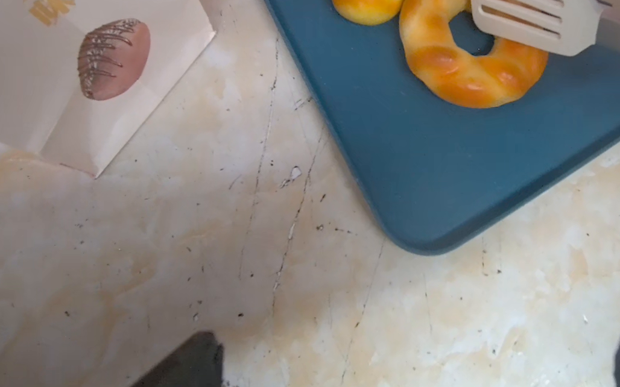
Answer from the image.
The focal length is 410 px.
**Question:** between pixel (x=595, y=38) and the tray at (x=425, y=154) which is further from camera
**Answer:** the tray at (x=425, y=154)

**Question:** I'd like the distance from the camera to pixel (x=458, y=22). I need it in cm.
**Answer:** 27.0 centimeters

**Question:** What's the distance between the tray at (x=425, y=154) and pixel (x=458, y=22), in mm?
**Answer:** 100 millimeters

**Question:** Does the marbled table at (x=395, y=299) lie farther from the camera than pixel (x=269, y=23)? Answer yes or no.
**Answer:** no

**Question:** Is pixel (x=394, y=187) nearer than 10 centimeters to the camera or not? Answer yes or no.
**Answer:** no

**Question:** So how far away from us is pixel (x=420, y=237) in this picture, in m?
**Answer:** 0.249 meters

